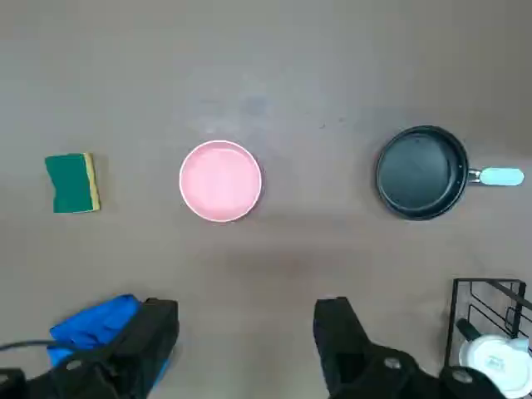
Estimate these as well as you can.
1. An arm moving in from the image's right side grabs the first object it reaches horizontally. Which is it, the yellow underside near (73,184) or the short light-coloured handle near (502,176)?
(A) the yellow underside
(B) the short light-coloured handle
B
2. Asked to hand over the left-hand one of the two as seen in the picture, which would you give, the yellow underside near (73,184) or the short light-coloured handle near (502,176)?
(A) the short light-coloured handle
(B) the yellow underside
B
3. To get the crumpled blue cloth near (96,325) more centred, should the arm rotate the camera a bit left?
(A) yes
(B) no
A
